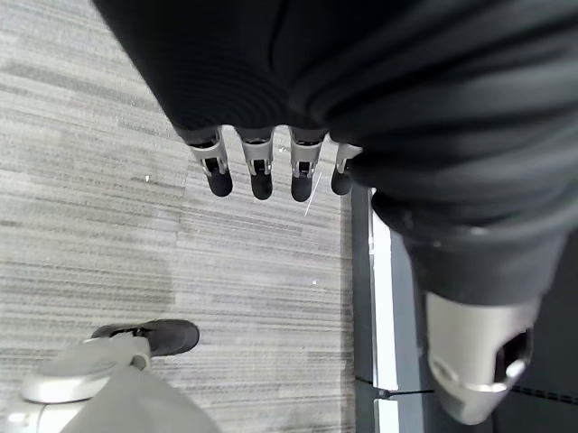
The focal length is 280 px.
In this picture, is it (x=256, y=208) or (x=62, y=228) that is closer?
(x=62, y=228)

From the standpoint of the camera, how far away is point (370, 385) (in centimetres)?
61.1

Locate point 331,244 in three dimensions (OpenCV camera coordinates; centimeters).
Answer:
(10.2, 3.2, 78.8)

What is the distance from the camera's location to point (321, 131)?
0.372ft

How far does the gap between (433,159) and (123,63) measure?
2.796ft

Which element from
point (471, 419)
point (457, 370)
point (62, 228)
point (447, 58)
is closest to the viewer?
point (447, 58)

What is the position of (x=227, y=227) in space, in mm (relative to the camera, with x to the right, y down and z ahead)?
(-165, -14, 679)

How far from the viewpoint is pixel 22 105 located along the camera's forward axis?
56.9cm

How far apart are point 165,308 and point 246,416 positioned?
0.286m

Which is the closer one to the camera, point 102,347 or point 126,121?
point 102,347

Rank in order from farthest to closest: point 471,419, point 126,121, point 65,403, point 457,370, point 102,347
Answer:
point 126,121 → point 102,347 → point 65,403 → point 471,419 → point 457,370

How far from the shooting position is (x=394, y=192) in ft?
0.215

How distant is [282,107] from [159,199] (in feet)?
2.073

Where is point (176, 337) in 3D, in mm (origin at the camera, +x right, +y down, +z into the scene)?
(-208, 183, 495)

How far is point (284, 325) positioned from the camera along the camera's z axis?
0.680m

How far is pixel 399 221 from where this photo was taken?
0.223ft

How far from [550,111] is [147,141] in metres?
0.743

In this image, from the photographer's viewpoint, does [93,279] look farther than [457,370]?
Yes

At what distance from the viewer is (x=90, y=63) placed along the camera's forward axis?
0.642m

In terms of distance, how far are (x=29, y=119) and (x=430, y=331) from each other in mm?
801

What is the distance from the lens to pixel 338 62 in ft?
0.174

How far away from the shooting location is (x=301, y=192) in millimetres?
192

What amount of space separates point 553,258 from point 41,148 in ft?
2.558
